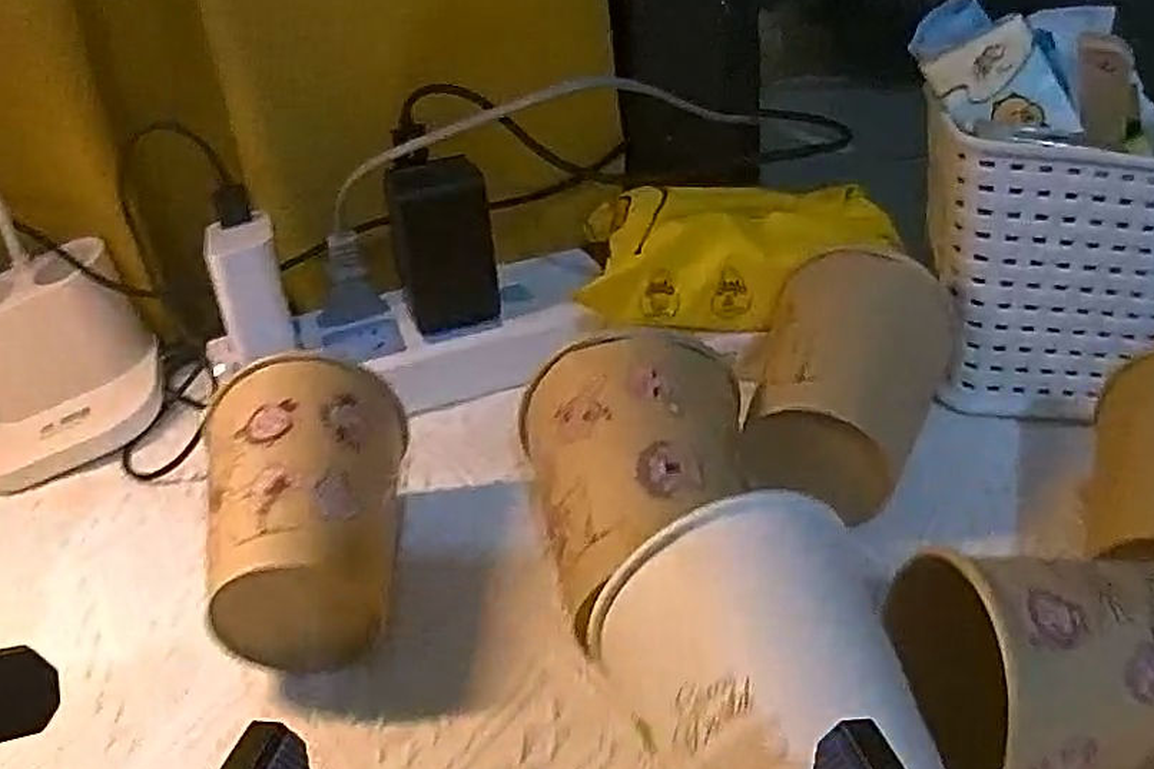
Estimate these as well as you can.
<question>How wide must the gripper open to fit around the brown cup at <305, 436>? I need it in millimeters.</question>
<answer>Something like 59 mm.</answer>
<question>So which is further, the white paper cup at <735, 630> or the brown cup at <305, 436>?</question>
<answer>That's the brown cup.</answer>
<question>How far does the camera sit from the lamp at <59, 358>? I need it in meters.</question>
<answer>That's 0.376 m.</answer>
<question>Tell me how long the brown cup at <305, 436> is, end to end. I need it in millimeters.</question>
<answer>I'd say 100 mm.</answer>
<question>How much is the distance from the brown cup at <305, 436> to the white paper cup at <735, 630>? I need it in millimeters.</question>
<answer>My estimate is 144 mm.</answer>
